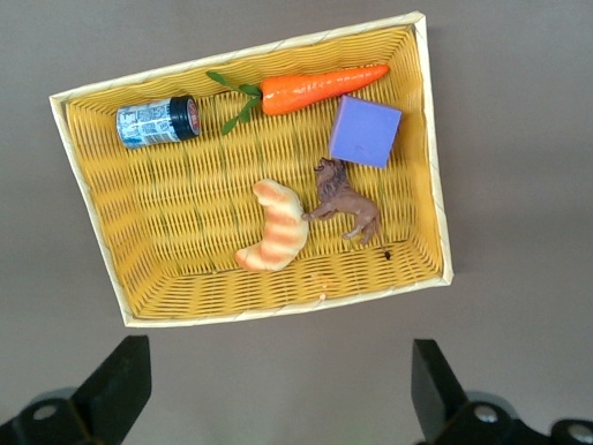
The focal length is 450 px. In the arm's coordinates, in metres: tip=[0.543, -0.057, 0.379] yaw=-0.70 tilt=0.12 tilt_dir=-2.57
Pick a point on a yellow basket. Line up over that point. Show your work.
Yellow basket: at (172, 208)
Spot straight below the gripper: (314, 165)
Offset right in the picture ≈ -0.171 m
Offset up in the picture ≈ -0.053 m
Picture right, in the arm's axes = (cos(yaw), sin(yaw)) = (cos(-0.70), sin(-0.70)) = (0.765, -0.644)
Picture up, in the arm's axes = (-sin(yaw), cos(yaw)) = (0.644, 0.765)
Move = offset right × picture right + offset up × picture up = -0.171 × (0.765, -0.644) + (-0.053) × (0.644, 0.765) = (-0.165, 0.070) m
Target = tip + move = (0.543, -0.057) + (-0.165, 0.070) = (0.378, 0.013) m
Distance to move = √((-0.165)² + 0.070²) = 0.179 m
Lined up to begin with (within 0.02 m)? 0.179 ≥ 0.02, so no
